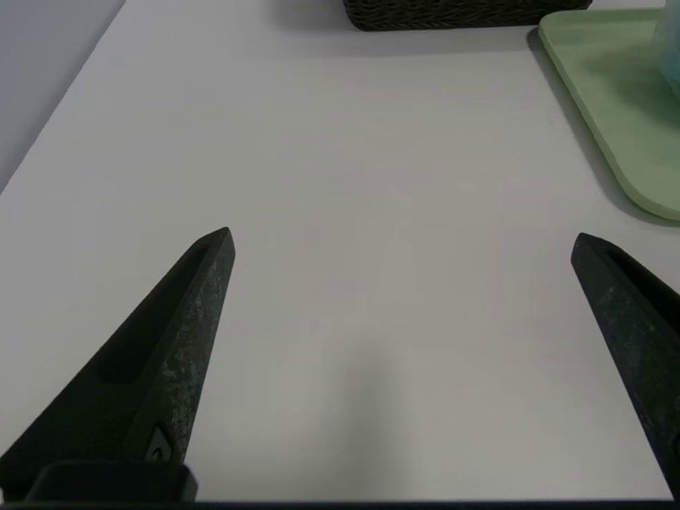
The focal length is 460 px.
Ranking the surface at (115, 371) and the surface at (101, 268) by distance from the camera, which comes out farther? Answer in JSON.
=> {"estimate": "surface at (101, 268)"}
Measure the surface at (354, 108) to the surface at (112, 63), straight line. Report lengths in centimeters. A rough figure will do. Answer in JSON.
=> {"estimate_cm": 24}
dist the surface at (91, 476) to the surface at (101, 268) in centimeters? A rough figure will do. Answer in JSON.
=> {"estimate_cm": 25}
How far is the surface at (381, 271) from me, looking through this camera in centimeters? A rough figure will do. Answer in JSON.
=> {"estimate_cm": 26}
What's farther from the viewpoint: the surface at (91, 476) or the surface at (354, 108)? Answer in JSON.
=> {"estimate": "surface at (354, 108)"}
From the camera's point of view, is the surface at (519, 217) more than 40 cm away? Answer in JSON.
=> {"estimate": false}
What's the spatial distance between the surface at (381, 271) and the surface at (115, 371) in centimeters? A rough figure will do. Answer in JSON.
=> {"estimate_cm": 20}
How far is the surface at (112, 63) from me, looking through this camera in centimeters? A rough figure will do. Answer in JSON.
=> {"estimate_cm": 43}
